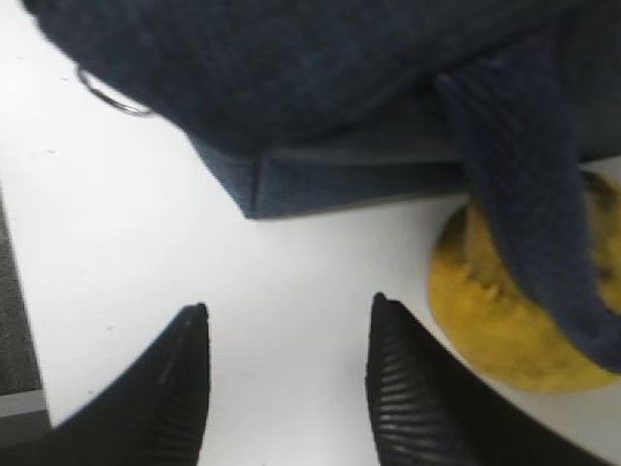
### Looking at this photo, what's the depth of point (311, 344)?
Point (311, 344) has a depth from the camera of 22.4 centimeters.

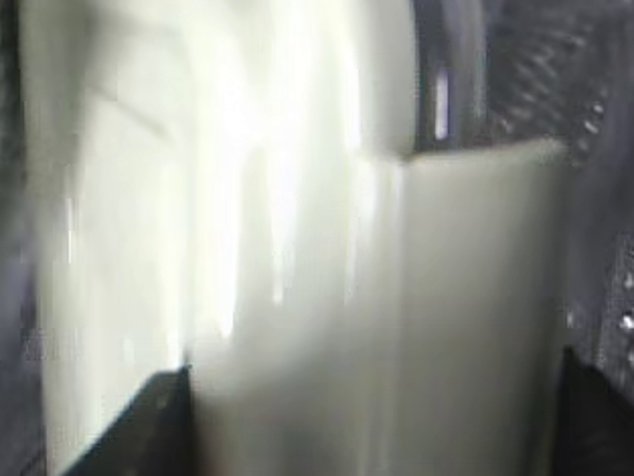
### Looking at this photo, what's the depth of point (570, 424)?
Point (570, 424) has a depth from the camera of 10.2 centimeters.

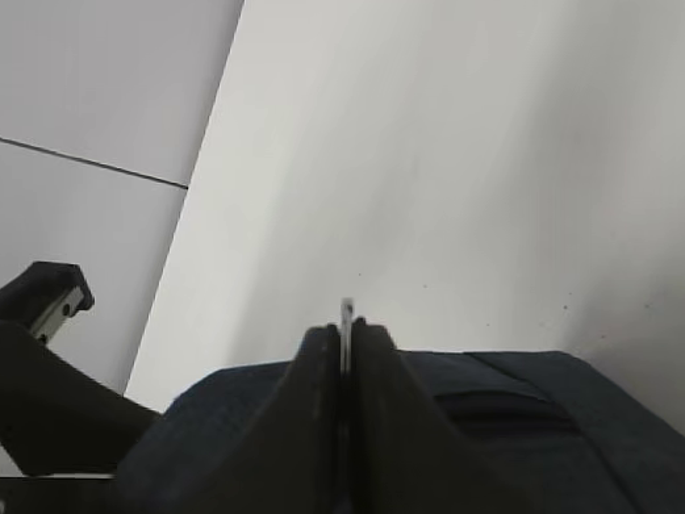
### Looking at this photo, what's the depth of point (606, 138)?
Point (606, 138) has a depth from the camera of 28.5 centimeters.

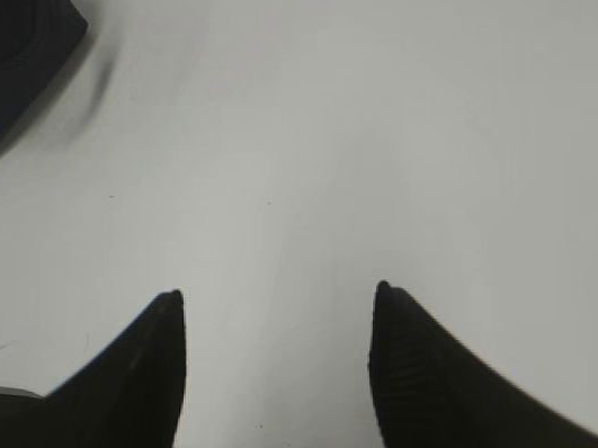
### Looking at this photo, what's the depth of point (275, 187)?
Point (275, 187) has a depth from the camera of 41.5 centimeters.

